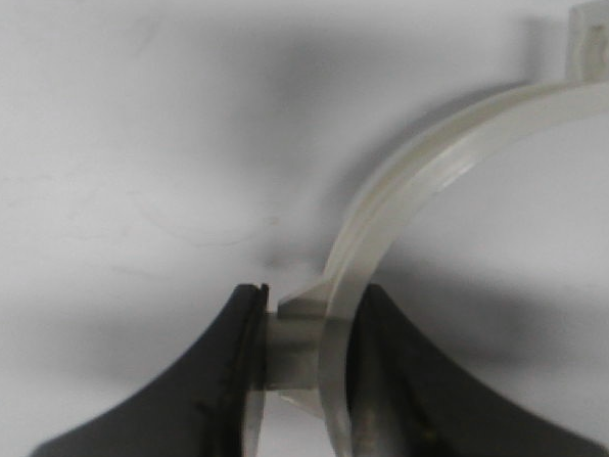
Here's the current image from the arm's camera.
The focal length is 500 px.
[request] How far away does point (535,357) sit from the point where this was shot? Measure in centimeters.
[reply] roughly 15.2 cm
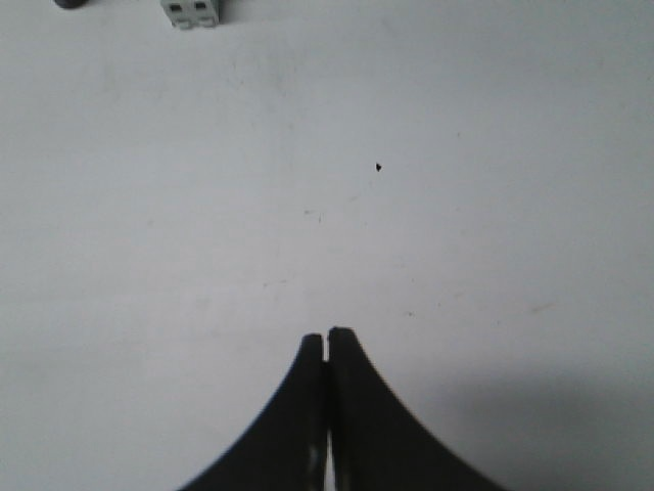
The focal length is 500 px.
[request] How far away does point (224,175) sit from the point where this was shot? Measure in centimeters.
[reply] roughly 35.2 cm
